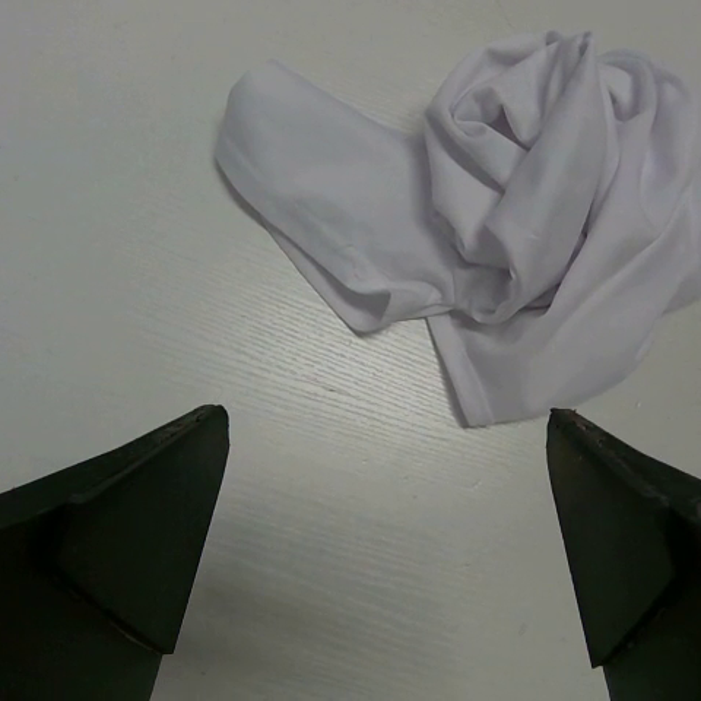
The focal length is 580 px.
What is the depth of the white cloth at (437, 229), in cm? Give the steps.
True size ≈ 18.9 cm
Opposite edges: (353, 329), (593, 48)
Size in pixels = sqrt((593 - 353)^2 + (329 - 48)^2) = 370 px
Distance = focal length * true size / size in pixels = 580 * 18.9 / 370 = 29.6 cm
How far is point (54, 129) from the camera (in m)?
0.309
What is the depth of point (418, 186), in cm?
33.1
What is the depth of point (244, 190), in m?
0.317
